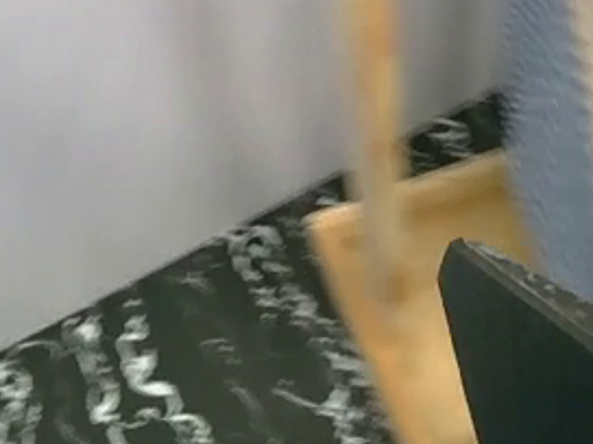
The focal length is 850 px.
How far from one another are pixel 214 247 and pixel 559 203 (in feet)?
1.069

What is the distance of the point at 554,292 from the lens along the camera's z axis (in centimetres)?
12.0

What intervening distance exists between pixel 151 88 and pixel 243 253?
8.09 inches

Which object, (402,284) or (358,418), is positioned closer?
(402,284)

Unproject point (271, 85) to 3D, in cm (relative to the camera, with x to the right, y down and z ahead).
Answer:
(-2.1, -10.8, 66.8)

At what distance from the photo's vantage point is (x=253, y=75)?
65.0 centimetres

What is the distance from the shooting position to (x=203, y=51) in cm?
60.5

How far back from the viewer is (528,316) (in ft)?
0.382

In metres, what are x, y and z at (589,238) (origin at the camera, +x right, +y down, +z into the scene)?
(0.167, 0.008, 0.509)

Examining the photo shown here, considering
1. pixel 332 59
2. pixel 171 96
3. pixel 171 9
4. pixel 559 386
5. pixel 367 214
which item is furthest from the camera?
pixel 332 59

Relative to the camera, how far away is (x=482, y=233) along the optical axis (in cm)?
72.9

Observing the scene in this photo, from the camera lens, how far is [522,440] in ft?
0.391

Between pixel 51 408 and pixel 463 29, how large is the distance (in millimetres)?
474

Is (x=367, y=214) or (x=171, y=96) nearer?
(x=367, y=214)

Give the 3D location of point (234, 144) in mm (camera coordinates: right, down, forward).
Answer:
(-52, -64, 697)

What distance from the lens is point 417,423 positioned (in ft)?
1.988

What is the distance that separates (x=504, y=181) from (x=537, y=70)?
192 millimetres

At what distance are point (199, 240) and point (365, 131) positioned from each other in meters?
0.355

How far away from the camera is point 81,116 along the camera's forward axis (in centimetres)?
58.7

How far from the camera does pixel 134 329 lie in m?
0.724

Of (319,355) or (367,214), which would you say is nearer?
(367,214)

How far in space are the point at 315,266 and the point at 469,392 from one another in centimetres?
59.7

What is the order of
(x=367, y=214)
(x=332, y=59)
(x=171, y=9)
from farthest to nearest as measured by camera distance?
(x=332, y=59)
(x=171, y=9)
(x=367, y=214)
